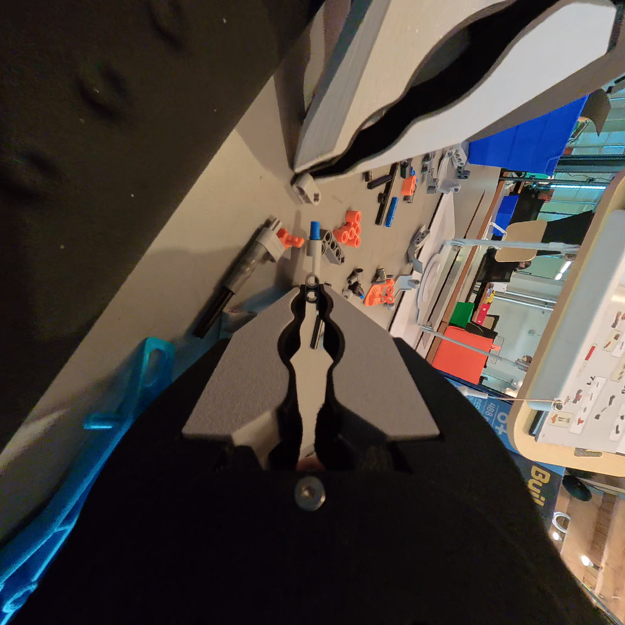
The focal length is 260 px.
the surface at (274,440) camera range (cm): 7.2
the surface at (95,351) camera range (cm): 8.1
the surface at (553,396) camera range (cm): 27.0
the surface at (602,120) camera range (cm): 212.1
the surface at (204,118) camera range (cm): 6.8
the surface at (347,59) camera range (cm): 7.8
